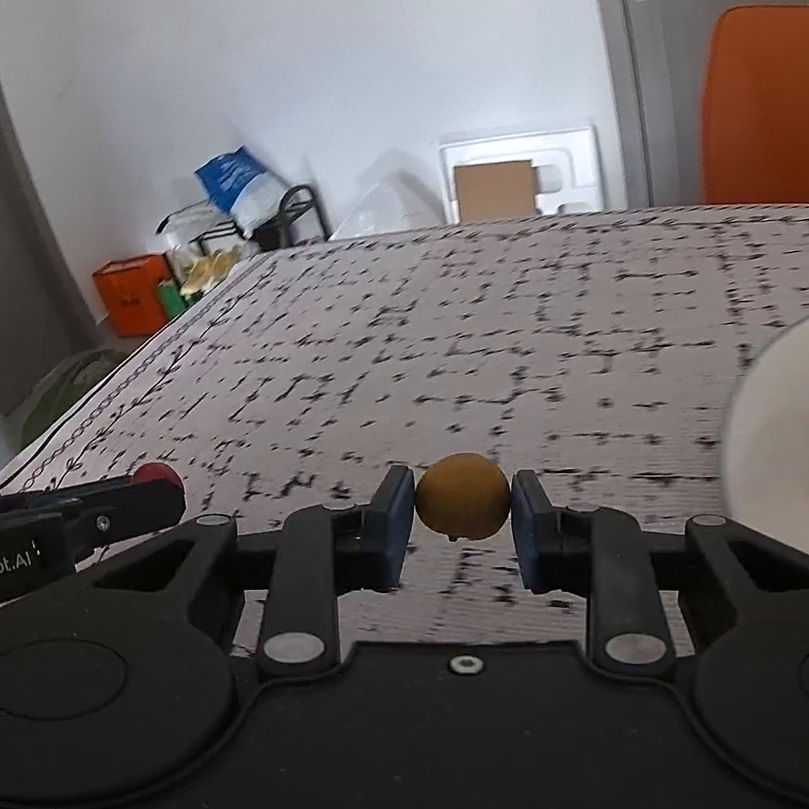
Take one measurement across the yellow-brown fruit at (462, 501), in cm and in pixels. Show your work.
Real size ≈ 2.0 cm
Edges: (462, 453), (462, 538)
Apparent size = 538 − 453 = 85 px
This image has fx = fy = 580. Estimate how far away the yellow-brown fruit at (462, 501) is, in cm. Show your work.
Depth = focal length × real size ÷ apparent size = 580 × 2.0 ÷ 85 = 13.6 cm
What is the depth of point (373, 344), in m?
0.348
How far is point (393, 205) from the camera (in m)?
1.616
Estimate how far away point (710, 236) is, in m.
0.379
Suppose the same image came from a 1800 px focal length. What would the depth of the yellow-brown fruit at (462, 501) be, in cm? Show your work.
Depth = focal length × real size ÷ apparent size = 1800 × 2.0 ÷ 85 = 42.4 cm
